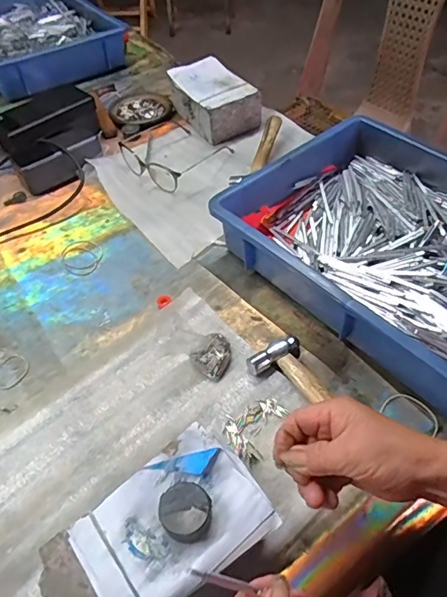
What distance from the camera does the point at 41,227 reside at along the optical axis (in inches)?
25.31

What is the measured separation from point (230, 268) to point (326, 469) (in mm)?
309

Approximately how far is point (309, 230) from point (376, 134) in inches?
6.78

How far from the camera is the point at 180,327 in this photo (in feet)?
1.535

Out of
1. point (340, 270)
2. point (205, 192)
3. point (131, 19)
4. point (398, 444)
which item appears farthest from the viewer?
point (131, 19)

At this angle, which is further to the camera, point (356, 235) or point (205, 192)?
point (205, 192)

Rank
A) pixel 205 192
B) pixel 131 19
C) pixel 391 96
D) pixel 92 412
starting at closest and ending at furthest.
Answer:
pixel 92 412 → pixel 205 192 → pixel 391 96 → pixel 131 19

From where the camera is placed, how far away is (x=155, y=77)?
0.895 metres

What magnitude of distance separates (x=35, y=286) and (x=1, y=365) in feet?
0.369

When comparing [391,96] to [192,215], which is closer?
[192,215]

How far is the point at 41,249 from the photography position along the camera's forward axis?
2.012 feet

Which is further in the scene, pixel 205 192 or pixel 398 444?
pixel 205 192

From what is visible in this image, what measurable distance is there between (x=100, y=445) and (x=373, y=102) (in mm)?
950

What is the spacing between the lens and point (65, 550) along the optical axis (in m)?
0.346

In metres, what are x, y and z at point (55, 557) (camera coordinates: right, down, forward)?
(-0.125, 0.192, 0.344)

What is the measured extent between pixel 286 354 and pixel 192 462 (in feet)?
0.516

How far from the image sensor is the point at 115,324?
53.2 cm

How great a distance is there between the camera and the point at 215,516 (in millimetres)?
356

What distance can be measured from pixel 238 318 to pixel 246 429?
0.134 m

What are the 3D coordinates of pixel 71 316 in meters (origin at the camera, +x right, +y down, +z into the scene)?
(-0.178, 0.022, 0.544)

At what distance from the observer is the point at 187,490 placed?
35.3 centimetres

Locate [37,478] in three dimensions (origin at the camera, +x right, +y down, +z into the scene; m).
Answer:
(-0.164, 0.159, 0.409)

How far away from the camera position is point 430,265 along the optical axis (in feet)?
1.700
